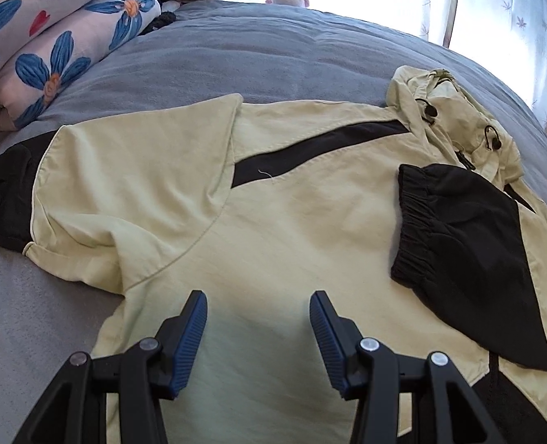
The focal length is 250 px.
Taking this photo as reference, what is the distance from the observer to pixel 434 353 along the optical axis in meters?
0.066

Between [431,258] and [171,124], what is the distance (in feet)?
0.831

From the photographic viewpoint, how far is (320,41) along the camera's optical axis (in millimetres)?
422

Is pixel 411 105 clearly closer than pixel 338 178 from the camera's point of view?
No

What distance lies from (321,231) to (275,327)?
7.1cm

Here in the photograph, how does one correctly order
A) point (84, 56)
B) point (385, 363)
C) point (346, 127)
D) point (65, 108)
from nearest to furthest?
point (385, 363), point (346, 127), point (65, 108), point (84, 56)

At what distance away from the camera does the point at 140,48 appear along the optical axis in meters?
0.410

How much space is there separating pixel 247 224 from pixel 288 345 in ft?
0.254

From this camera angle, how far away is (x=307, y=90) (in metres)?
0.292

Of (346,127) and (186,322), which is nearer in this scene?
(186,322)

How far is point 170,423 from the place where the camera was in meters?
0.085

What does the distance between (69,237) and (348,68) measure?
43.9 cm

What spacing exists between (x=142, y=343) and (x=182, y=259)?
0.220 ft

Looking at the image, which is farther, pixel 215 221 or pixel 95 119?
pixel 95 119

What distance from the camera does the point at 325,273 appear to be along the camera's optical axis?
0.144 m

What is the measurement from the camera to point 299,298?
0.434 feet

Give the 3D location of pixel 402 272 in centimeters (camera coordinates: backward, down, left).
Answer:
(-14.9, 3.3, -8.7)

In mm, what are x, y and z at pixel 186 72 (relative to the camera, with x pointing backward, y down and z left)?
(-315, -231, 130)

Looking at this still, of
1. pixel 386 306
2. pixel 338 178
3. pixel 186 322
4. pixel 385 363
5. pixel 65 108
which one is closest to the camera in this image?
pixel 385 363

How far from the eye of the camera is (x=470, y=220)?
0.580ft

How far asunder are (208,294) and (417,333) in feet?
0.426

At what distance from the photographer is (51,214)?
0.493ft

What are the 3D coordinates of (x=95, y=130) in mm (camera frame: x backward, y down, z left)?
(-225, -111, 208)
